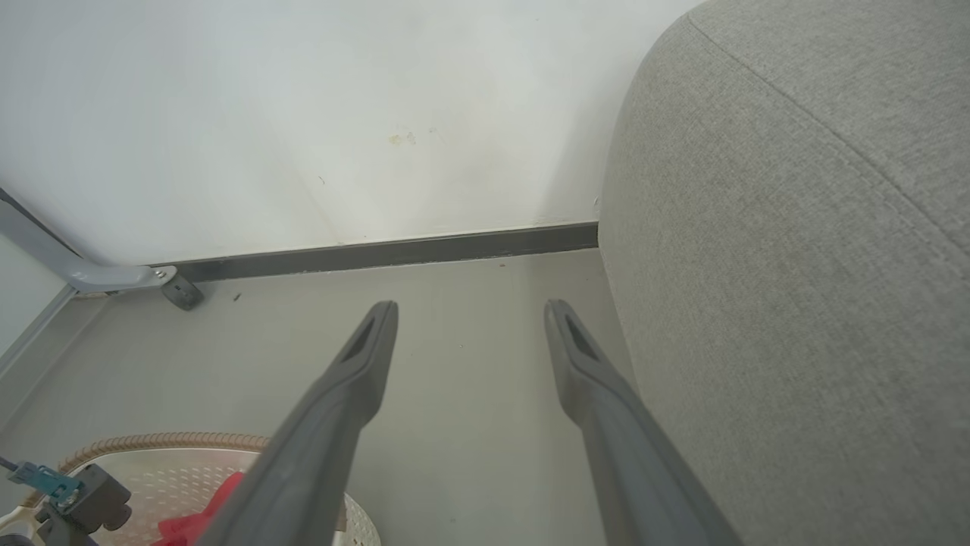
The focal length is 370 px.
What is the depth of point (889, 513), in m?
0.091
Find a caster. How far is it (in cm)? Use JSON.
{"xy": [181, 293], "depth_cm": 61.4}
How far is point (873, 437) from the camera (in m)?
0.100
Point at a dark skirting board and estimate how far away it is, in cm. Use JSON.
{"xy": [378, 255], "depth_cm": 59.8}
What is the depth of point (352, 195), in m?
0.518
